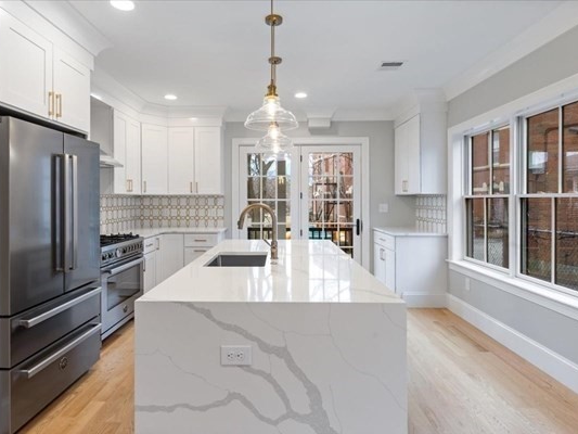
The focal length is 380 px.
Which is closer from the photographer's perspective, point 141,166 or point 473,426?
point 473,426

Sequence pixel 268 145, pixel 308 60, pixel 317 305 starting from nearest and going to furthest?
1. pixel 317 305
2. pixel 268 145
3. pixel 308 60

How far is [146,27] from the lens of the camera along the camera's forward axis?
9.07 feet

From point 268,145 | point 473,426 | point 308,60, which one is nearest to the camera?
point 473,426

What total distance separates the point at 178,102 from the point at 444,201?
3493 mm

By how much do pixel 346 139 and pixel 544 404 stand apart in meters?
3.85

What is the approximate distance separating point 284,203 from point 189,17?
314 centimetres

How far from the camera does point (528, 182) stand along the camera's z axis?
327 cm

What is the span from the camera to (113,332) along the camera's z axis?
11.2 feet

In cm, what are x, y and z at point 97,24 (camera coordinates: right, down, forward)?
(-138, -139, 269)

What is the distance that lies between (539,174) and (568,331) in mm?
1227

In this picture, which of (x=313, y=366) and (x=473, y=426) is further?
(x=473, y=426)

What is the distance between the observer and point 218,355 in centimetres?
153

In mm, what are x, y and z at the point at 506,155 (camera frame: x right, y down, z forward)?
(1988, -560, 3559)

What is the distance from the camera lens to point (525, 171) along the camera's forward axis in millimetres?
3302

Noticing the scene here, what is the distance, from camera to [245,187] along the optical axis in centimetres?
546

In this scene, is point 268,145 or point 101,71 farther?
point 101,71

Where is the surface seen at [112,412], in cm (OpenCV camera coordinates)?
(-106, 117, 223)

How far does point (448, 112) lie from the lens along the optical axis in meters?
4.47

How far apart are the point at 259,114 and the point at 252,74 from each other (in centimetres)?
157

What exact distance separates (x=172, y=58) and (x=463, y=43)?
2462mm

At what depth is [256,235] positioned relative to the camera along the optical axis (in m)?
5.48

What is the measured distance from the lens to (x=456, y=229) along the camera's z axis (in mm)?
4330
